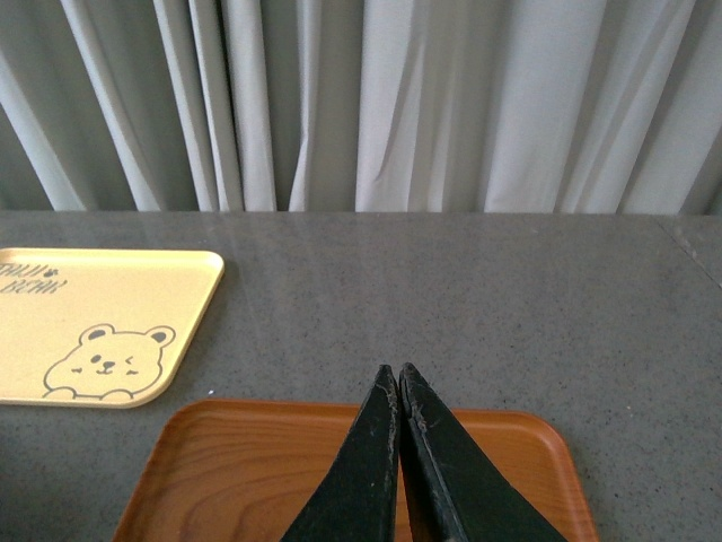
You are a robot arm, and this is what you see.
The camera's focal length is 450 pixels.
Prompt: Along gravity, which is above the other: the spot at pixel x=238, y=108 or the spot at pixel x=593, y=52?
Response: The spot at pixel x=593, y=52.

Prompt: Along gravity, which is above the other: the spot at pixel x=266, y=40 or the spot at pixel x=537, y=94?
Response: The spot at pixel x=266, y=40.

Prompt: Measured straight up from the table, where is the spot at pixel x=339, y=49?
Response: 0.21 m.

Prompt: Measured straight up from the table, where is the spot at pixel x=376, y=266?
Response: 0.00 m.

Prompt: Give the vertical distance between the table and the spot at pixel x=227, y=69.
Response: 0.19 m.

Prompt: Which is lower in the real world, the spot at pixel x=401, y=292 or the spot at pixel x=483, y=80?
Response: The spot at pixel x=401, y=292.

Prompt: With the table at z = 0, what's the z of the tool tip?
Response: 0.23 m.

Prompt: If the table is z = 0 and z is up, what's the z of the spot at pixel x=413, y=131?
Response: 0.12 m.

